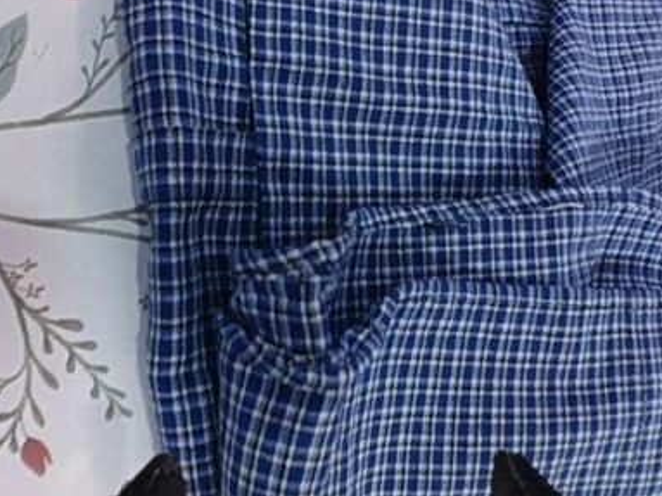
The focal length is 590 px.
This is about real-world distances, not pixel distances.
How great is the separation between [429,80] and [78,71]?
103mm

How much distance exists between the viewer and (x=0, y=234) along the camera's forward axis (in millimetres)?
134

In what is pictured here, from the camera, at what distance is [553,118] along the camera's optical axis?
193 millimetres

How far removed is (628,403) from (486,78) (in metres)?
0.116

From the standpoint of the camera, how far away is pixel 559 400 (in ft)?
0.561

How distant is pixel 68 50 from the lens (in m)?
0.141

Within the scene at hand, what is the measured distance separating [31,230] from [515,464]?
0.123 m

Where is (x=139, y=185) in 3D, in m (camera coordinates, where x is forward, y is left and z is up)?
(0.152, 0.051, 0.016)

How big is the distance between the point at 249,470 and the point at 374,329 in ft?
0.145

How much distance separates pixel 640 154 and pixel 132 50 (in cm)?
21.4

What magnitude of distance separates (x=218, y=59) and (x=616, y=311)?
14.5cm

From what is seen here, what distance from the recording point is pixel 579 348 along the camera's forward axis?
0.173m

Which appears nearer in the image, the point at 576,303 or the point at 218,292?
the point at 218,292

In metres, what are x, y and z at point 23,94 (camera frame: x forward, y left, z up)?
(0.136, 0.081, 0.038)

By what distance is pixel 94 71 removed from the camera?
0.476 ft

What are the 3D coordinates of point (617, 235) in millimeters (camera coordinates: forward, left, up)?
(186, -98, 2)

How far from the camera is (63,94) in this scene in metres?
0.141

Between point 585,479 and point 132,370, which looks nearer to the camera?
point 132,370

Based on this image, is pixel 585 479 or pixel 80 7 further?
pixel 585 479

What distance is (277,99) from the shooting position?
0.157m

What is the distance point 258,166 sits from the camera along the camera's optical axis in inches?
6.04
